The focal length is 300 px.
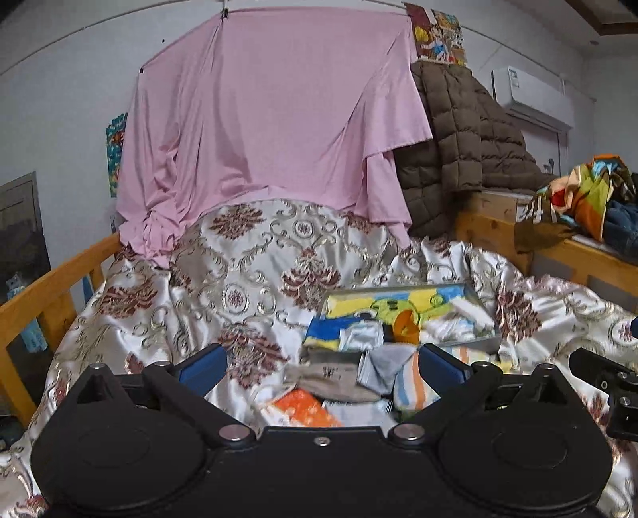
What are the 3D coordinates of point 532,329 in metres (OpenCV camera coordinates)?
(0.397, 0.104, 0.459)

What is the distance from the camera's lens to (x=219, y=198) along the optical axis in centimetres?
108.8

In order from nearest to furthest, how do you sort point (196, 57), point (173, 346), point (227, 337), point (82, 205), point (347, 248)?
point (173, 346) → point (227, 337) → point (347, 248) → point (196, 57) → point (82, 205)

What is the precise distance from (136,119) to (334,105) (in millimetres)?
839

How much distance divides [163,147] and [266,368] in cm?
101.6

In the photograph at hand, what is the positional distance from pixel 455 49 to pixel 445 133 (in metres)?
0.938

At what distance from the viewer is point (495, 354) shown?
45.6cm

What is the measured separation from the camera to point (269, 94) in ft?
3.425

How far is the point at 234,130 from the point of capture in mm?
1036

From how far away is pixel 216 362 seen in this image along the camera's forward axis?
0.127 meters

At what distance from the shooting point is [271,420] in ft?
1.094

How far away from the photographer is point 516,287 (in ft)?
1.863

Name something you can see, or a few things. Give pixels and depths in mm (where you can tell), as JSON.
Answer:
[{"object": "wooden shelf", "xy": [491, 223], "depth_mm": 754}, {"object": "grey-brown sock", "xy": [331, 377], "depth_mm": 400}, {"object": "grey box", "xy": [470, 294]}, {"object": "brown puffer jacket", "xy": [459, 140], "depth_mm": 772}, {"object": "pink sheet", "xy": [271, 116], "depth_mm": 1068}, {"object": "striped sock", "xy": [415, 387], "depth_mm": 341}]

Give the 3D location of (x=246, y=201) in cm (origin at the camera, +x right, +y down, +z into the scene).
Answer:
(-24.4, -23.6, 91.5)

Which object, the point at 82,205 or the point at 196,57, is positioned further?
the point at 82,205

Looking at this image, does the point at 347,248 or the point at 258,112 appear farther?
the point at 258,112

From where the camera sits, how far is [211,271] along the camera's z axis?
69.8cm

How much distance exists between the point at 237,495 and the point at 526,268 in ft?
2.661
